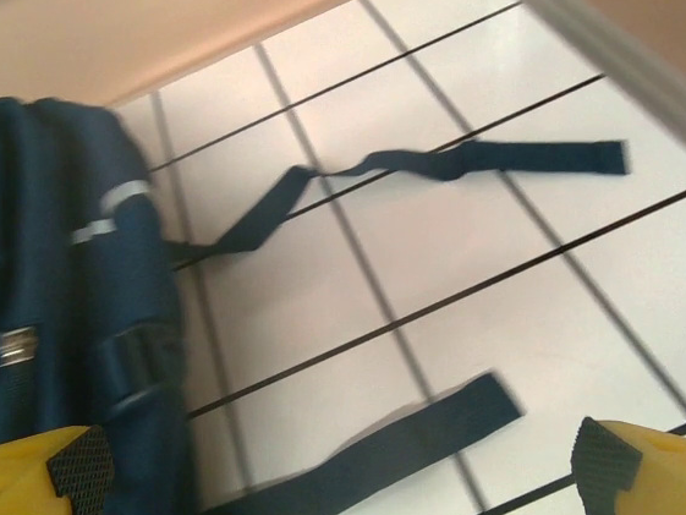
Let me know the depth of the backpack at column 49, row 268. Use centimetres. Return JSON.
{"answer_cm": 21.5}
depth from camera for the spot at pixel column 340, row 27
Use centimetres. Return JSON.
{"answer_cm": 41.0}
Is the spot at pixel column 574, row 437 out past 9 centimetres from the camera? Return JSON.
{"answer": true}
What is the distance between the camera and the spot at pixel column 267, row 504 (centimetres)? Return JSON.
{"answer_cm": 22.5}
Along the optical axis, what's the offset from the spot at pixel column 40, row 352 to the spot at pixel column 291, row 444 (centimetres)? Return JSON.
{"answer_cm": 5.8}
